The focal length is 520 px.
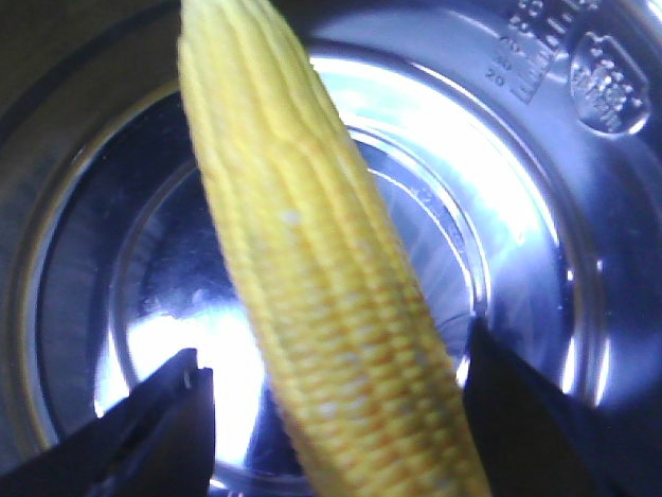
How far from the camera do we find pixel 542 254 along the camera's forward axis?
17.5 centimetres

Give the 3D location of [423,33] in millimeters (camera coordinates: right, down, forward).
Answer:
(30, -71, 171)

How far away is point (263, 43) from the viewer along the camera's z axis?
113 mm

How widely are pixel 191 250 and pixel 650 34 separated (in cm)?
14.9

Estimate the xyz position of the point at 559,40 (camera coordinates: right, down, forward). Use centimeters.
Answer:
(6.4, -5.8, 14.7)

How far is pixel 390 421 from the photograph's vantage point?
10.1cm

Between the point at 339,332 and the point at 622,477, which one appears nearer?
the point at 622,477

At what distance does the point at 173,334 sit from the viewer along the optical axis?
17.7 centimetres

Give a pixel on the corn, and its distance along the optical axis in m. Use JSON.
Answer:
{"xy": [319, 291], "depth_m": 0.104}

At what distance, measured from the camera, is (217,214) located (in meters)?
0.114

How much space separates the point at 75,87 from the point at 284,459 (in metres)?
0.131

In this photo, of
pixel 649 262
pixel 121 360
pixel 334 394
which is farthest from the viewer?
pixel 121 360

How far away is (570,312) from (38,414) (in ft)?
0.548

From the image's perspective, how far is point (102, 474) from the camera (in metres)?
0.069

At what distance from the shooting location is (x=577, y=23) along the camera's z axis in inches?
5.48

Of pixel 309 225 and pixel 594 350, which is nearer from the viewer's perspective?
pixel 309 225

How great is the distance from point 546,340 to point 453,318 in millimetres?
30

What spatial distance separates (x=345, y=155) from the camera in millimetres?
114
